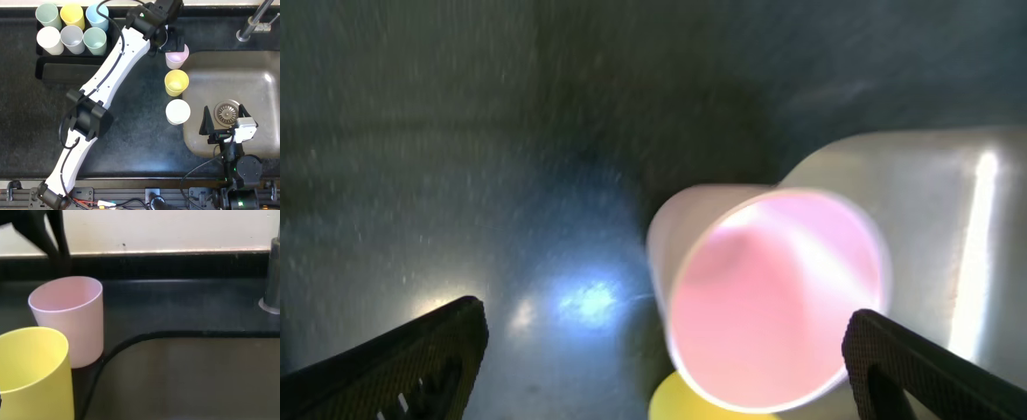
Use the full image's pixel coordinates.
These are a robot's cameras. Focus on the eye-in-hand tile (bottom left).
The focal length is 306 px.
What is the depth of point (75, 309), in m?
0.29
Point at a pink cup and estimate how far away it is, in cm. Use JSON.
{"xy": [69, 319], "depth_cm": 29.4}
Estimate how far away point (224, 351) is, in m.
0.39
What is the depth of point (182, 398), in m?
0.43
